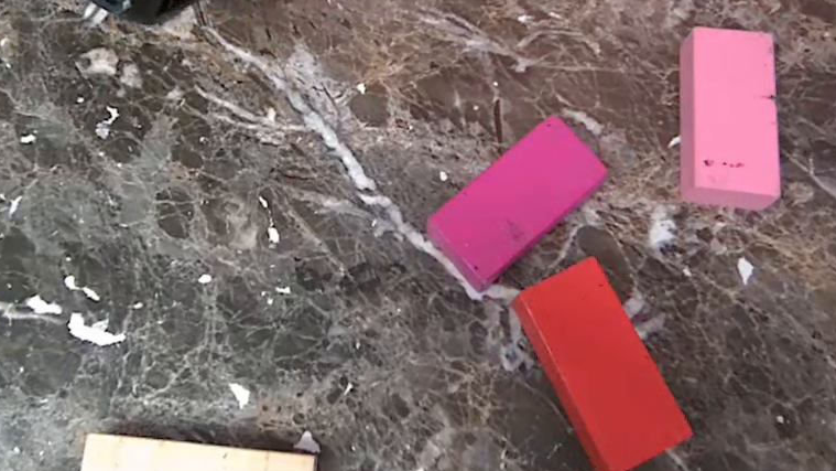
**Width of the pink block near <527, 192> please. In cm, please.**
~2.9 cm

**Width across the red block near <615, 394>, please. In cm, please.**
~3.2 cm

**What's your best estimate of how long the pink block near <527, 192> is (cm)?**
~6.2 cm

